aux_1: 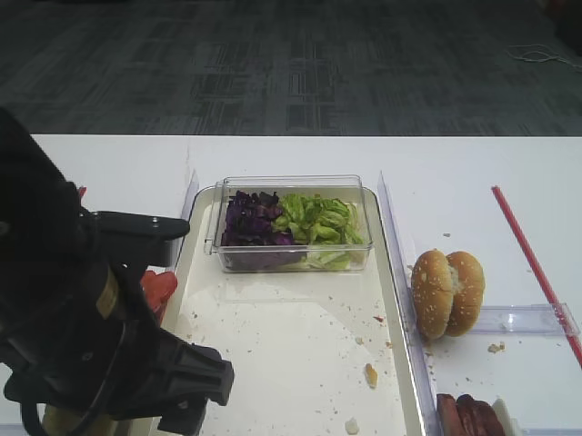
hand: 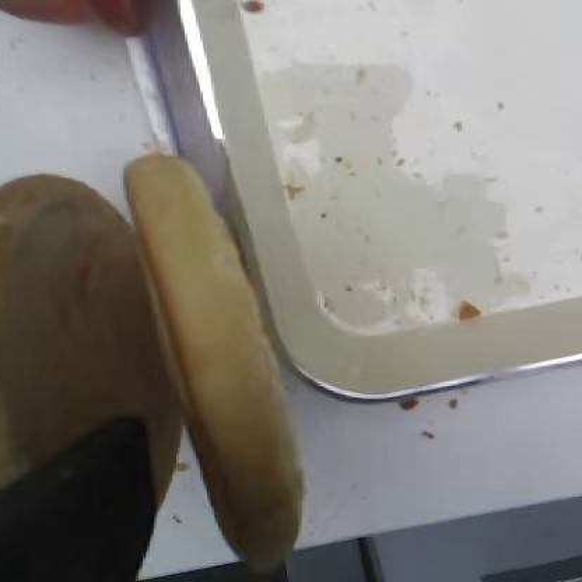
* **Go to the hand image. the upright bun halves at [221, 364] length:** 3.1 inches
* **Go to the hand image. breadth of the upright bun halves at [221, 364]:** 0.7 inches
